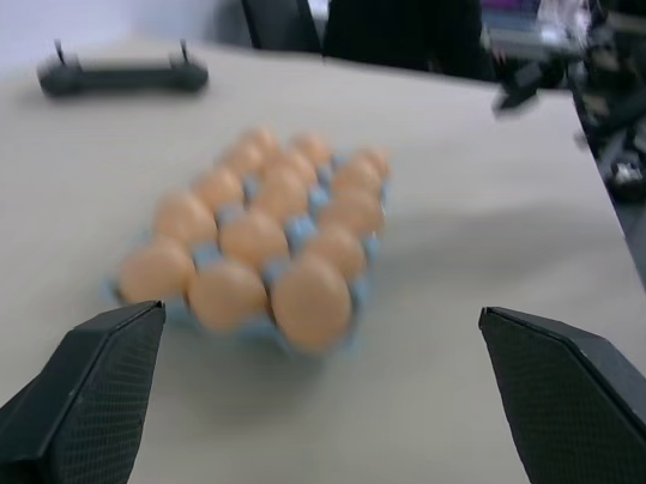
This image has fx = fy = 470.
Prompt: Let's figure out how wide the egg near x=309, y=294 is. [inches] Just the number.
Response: 1.6

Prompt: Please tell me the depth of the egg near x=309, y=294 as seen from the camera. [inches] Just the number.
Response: 8.8

